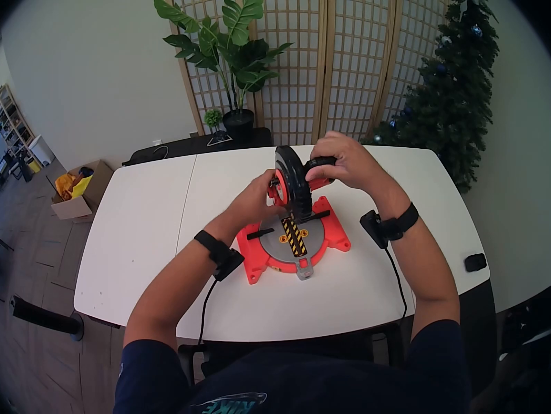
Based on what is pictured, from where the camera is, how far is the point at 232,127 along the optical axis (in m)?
1.144

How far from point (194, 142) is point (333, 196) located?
38.79 inches

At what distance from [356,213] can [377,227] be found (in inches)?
8.89

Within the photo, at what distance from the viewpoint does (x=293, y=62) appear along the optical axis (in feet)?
3.181

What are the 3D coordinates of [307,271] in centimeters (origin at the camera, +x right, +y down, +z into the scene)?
(7.0, 14.0, 44.3)

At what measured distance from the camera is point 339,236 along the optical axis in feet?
1.596

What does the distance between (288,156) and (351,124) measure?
1215 mm

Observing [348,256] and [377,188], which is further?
[348,256]

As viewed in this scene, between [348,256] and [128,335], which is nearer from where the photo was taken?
[128,335]

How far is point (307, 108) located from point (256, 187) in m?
1.024

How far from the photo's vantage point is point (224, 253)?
36.4cm

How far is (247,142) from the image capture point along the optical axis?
1.219 m

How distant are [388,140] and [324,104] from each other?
0.451 metres

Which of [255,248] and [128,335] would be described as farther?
[255,248]

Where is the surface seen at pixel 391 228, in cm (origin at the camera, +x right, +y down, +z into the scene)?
(18.7, 3.3, 30.1)

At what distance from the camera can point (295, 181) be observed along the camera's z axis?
1.058 ft

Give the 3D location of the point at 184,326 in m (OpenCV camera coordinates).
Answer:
(-0.205, 0.271, 0.391)

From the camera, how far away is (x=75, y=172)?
1324 millimetres

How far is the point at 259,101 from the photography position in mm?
1174

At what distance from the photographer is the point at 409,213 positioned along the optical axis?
28.6 centimetres

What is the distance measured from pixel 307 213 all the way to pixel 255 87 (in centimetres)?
95.4
